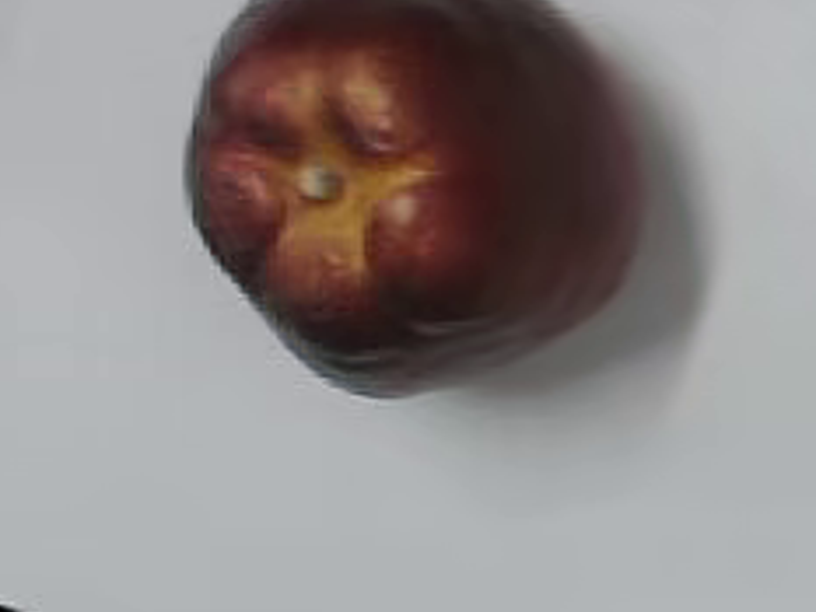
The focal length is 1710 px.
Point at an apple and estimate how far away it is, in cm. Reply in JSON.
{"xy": [415, 183], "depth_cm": 24.6}
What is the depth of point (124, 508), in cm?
34.7
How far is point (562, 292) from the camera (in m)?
0.27
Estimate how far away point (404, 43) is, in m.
0.25
